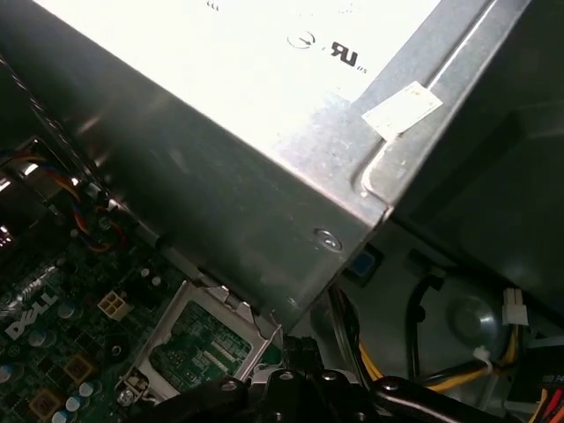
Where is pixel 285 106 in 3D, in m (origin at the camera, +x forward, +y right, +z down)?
(0.062, 0.001, -0.020)

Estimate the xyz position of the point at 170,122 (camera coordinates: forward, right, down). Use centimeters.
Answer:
(7.2, -2.3, -1.9)

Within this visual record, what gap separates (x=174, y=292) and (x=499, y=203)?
6.54 inches

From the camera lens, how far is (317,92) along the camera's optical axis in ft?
0.208

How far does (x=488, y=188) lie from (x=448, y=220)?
3.7 centimetres

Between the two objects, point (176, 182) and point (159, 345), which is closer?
point (176, 182)

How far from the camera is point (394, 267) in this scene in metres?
0.211

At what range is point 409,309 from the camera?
0.659 ft

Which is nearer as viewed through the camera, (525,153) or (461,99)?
(461,99)

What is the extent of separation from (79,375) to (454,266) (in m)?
0.210

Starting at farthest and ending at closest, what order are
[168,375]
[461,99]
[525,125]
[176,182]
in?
[168,375], [525,125], [176,182], [461,99]

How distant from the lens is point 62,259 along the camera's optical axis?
187mm

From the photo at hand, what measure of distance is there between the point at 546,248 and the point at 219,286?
0.529 feet

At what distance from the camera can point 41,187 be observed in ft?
0.571

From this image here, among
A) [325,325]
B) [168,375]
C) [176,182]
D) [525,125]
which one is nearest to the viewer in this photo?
[176,182]

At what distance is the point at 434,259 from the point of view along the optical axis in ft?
0.699

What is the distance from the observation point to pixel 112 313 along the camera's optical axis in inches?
6.77

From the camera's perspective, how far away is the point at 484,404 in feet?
0.592

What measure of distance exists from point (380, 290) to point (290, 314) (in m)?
0.084

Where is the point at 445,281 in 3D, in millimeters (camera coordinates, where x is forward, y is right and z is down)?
(208, 98, 39)

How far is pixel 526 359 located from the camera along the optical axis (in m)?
0.182

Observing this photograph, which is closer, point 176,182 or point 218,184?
point 218,184

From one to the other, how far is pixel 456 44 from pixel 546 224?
0.118 metres
